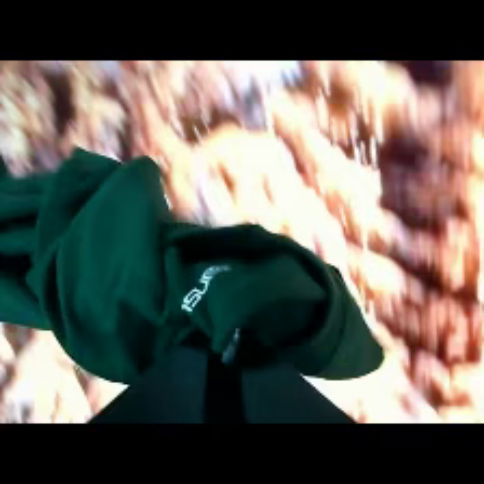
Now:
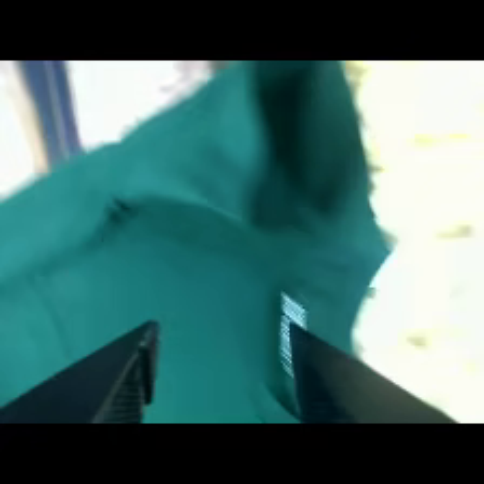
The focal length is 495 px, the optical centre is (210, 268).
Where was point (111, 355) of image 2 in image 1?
on the gripper
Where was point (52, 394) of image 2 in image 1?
on the gripper
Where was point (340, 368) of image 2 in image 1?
on the gripper
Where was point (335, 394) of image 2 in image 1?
on the gripper
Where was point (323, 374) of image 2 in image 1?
on the gripper
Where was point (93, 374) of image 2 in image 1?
on the gripper
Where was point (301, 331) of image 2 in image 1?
on the gripper
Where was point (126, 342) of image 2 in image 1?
on the gripper
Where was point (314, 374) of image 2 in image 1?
on the gripper
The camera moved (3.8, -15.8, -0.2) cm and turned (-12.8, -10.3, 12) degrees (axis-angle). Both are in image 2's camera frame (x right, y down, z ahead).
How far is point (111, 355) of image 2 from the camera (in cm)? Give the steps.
Match in image 1: it moves with the camera, so can't triangulate
Estimated depth ≈ 15.7 cm
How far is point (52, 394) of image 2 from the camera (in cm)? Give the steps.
Match in image 1: it moves with the camera, so can't triangulate
Estimated depth ≈ 13.0 cm
